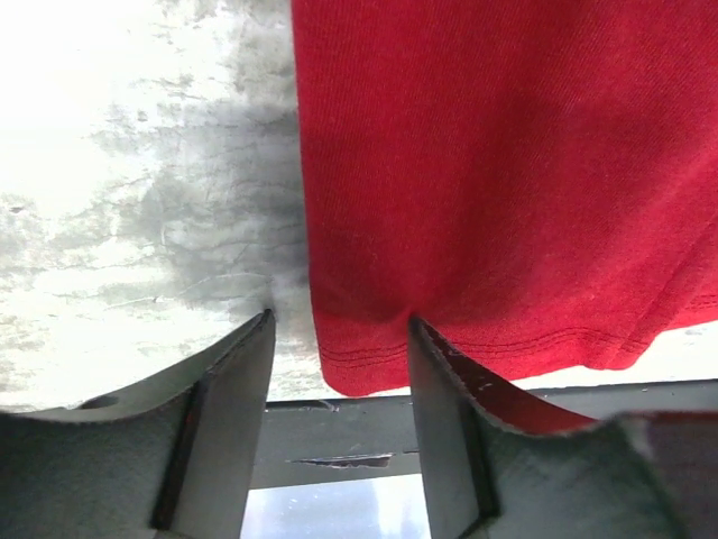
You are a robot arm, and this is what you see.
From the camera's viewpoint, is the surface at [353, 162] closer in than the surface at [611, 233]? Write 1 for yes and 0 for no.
1
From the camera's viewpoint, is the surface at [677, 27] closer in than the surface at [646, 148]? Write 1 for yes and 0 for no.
1
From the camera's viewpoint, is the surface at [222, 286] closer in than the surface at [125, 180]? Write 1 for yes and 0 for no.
0
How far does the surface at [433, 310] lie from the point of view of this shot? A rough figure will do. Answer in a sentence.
The surface at [433, 310] lies at roughly 15 cm from the camera.
